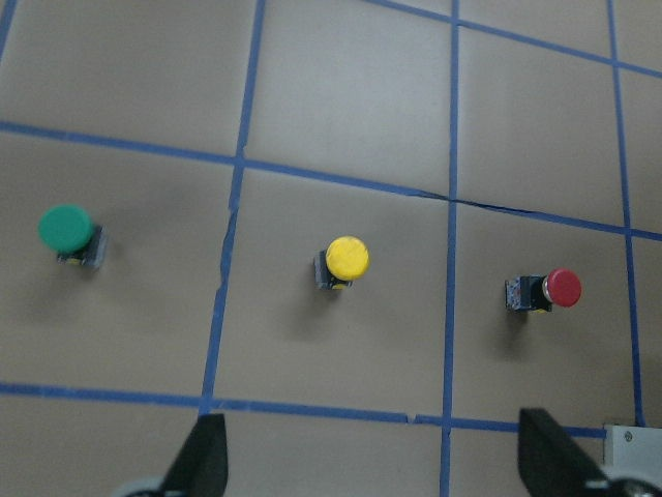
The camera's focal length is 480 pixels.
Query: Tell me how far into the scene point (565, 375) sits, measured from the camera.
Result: In camera coordinates, point (565, 375) has a depth of 53.3 cm.
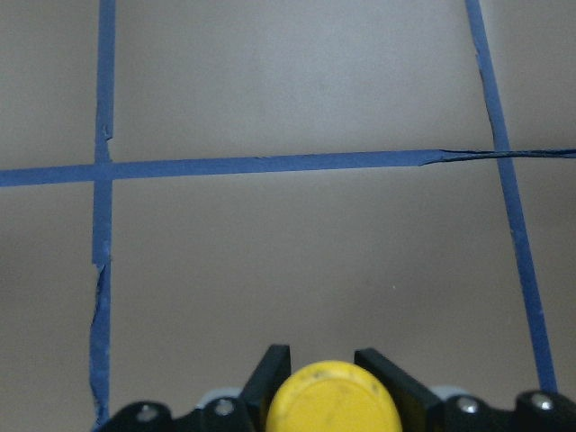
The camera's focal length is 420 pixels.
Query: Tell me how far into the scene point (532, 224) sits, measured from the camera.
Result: In camera coordinates, point (532, 224) has a depth of 25.3 cm.
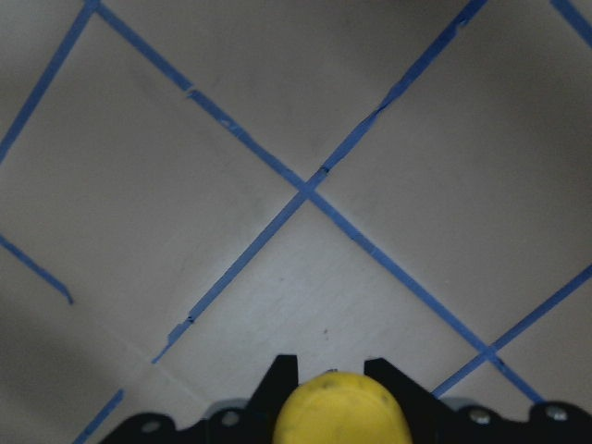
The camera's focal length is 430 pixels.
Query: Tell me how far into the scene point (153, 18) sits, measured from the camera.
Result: In camera coordinates, point (153, 18) has a depth of 35.6 cm.
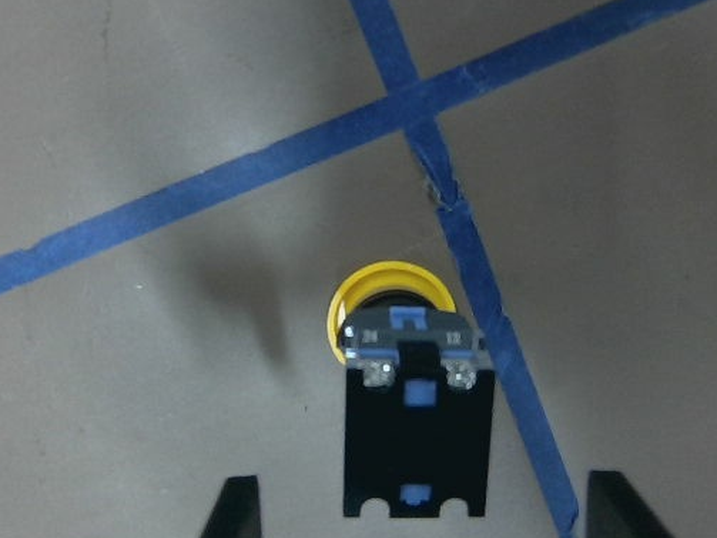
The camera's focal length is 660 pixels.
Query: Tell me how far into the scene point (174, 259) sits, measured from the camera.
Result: In camera coordinates, point (174, 259) has a depth of 19.7 cm.
